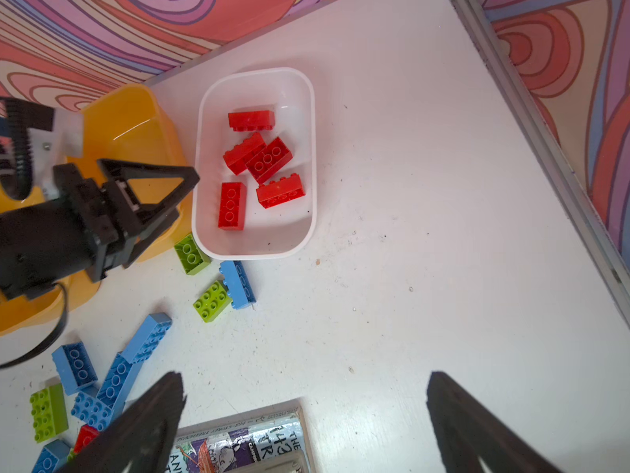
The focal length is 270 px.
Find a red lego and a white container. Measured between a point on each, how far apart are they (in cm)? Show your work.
Red lego: at (234, 189), depth ≈ 38.6 cm
White container: at (278, 229), depth ≈ 38.7 cm
Gap in the image plane ≈ 8.4 cm
Depth gap = 38.7 - 38.6 = 0.1 cm
Straight-line distance = sqrt(gap in the image plane^2 + depth gap^2) = sqrt(8.4^2 + 0.1^2) = 8.4 cm
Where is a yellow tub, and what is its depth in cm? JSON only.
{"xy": [129, 130], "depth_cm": 46.0}
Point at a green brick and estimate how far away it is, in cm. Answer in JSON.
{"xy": [47, 401], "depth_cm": 38.5}
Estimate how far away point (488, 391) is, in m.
0.311
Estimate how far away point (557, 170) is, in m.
0.352
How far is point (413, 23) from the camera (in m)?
0.413
